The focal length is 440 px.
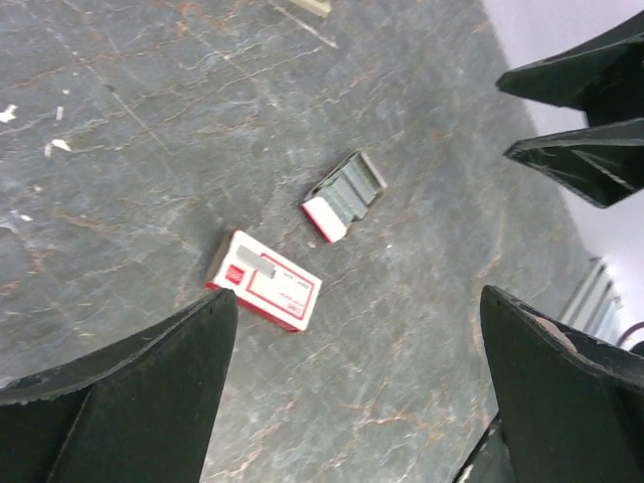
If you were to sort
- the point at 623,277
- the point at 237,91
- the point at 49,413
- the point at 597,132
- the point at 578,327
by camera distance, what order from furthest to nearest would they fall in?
1. the point at 623,277
2. the point at 578,327
3. the point at 237,91
4. the point at 597,132
5. the point at 49,413

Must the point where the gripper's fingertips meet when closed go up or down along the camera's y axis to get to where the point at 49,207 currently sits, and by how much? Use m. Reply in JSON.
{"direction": "up", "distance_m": 0.036}

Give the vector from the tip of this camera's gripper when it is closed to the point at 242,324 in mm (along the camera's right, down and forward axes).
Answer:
(-60, 31, 120)

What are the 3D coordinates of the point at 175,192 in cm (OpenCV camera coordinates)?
(-8.5, -2.9, 26.5)

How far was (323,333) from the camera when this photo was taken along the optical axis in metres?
0.30

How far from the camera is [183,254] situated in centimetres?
25.9

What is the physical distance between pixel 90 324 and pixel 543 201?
550 millimetres

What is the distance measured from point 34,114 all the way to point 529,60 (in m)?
0.62

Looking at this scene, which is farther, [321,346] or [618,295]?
[618,295]

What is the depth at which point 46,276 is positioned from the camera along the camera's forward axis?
0.22m

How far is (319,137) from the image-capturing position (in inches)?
13.56

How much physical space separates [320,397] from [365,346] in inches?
2.12

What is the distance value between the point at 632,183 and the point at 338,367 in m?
0.22

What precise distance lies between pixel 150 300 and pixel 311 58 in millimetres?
232

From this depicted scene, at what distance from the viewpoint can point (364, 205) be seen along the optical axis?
0.34 m

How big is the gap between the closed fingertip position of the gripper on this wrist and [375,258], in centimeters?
20.5

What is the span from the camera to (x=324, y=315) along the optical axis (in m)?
0.31

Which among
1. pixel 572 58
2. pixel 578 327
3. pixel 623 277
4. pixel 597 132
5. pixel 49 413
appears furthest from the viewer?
pixel 623 277

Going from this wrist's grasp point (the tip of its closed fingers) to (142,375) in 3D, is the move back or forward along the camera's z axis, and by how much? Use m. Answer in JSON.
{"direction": "back", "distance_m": 0.061}

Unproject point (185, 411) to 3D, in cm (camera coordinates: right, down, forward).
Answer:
(-3.3, 4.1, 10.8)

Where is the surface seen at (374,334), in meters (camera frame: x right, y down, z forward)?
(0.041, 0.071, 0.332)

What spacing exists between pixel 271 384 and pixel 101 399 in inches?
8.15

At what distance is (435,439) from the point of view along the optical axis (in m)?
0.34

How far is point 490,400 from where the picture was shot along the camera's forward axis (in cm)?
39.8

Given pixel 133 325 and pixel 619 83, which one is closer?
pixel 133 325

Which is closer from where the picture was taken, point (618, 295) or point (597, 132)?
point (597, 132)

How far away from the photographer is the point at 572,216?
616 millimetres
